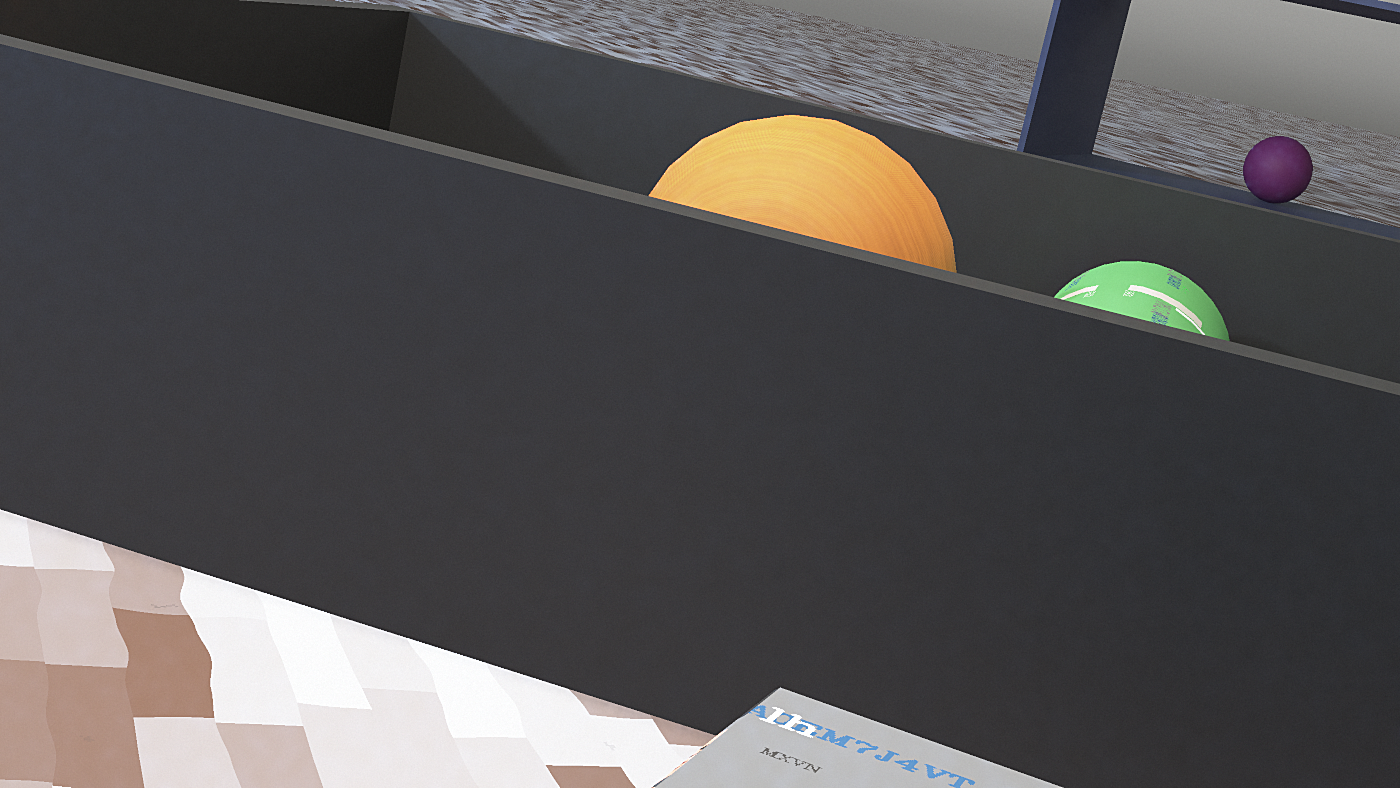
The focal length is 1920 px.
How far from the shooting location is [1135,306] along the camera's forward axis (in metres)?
0.427

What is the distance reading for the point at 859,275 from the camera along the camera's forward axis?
271 mm

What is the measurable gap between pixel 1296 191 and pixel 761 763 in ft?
4.988

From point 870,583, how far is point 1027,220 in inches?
11.45

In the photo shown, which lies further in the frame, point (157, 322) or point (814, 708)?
point (157, 322)

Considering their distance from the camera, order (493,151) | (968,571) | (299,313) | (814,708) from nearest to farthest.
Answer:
(814,708), (968,571), (299,313), (493,151)

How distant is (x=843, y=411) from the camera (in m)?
0.275

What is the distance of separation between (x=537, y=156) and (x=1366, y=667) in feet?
1.221

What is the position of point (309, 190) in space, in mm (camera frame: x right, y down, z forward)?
(-59, -31, 292)

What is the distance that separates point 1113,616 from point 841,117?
31.2cm

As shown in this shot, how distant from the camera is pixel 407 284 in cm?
29.0

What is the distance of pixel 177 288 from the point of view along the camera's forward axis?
0.301 m

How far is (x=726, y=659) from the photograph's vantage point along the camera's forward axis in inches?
11.26

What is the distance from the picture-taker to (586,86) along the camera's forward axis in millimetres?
579

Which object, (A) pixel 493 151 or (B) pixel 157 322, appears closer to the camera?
(B) pixel 157 322

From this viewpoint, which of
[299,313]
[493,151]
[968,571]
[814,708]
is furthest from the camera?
[493,151]

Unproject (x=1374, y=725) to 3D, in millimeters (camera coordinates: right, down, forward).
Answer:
(92, 45, 262)

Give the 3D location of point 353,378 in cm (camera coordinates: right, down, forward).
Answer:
(-5.3, -0.2, 29.6)

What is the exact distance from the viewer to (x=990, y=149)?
549mm

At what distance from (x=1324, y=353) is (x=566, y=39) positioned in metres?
1.410

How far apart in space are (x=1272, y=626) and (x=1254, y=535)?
0.013 m

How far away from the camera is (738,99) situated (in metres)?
0.567
